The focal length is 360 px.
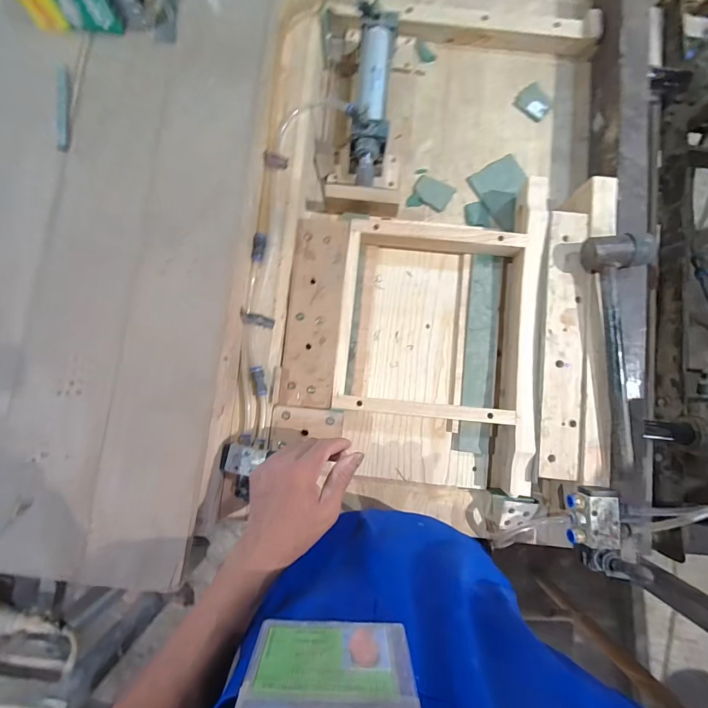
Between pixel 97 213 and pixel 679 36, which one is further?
pixel 679 36

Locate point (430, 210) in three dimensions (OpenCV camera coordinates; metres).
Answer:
(0.134, -0.252, 0.626)

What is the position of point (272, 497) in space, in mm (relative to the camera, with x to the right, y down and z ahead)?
(-80, 142, 354)

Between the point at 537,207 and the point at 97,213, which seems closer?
the point at 97,213

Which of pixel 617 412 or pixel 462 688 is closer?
pixel 462 688

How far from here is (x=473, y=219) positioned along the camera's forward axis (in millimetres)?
622

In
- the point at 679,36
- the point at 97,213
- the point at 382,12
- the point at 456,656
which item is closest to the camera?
the point at 456,656

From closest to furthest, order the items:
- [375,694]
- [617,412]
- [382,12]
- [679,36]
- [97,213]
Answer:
1. [375,694]
2. [97,213]
3. [617,412]
4. [382,12]
5. [679,36]

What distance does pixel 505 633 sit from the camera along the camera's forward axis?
0.284 metres

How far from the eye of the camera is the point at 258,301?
514 mm

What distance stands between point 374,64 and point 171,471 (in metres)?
0.665

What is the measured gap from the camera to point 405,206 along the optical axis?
2.046ft

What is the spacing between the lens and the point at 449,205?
0.627m

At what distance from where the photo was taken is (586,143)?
0.620 m

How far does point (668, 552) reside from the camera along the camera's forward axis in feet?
1.827

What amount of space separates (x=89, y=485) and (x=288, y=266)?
0.372 meters

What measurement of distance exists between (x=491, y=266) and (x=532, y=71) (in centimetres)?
38.6

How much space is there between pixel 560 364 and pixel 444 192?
347mm

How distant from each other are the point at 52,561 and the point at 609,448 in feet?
2.347

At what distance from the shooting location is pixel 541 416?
1.694 feet

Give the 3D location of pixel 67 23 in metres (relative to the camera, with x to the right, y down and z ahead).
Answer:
(-0.374, -0.431, 0.466)

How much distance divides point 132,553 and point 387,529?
0.286 metres

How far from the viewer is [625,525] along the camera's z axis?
483 mm
